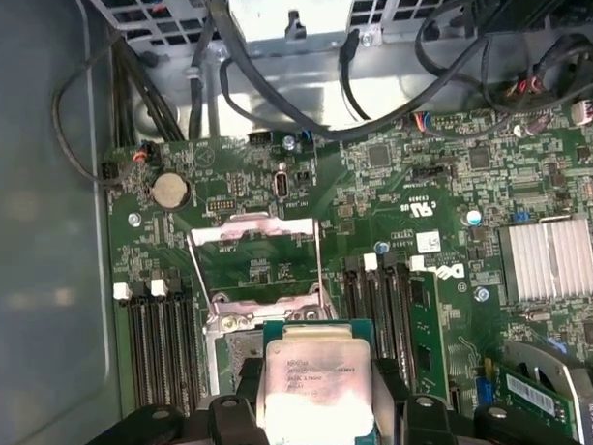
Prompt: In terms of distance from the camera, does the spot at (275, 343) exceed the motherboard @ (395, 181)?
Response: No

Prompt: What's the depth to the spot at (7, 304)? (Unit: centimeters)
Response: Somewhere near 14.6 cm.

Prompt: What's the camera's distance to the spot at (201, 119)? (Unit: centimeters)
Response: About 24.4 cm from the camera.

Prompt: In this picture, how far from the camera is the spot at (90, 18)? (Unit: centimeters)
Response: That's 22.8 cm.

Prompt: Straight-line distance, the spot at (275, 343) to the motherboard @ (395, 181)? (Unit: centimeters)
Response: Approximately 12.0 cm.

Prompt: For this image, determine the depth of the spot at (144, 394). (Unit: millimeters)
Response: Roughly 215 mm from the viewpoint.

